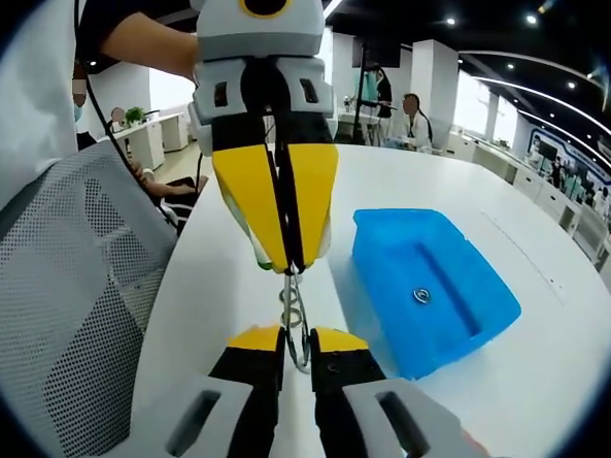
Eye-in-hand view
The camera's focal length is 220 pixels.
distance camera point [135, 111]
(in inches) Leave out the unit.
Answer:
87.9
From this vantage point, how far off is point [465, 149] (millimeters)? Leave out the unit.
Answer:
2267
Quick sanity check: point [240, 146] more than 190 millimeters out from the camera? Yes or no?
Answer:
no
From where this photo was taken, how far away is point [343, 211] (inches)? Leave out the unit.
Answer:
12.6
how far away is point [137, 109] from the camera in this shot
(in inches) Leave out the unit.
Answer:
88.9
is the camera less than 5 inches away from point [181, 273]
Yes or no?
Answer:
no
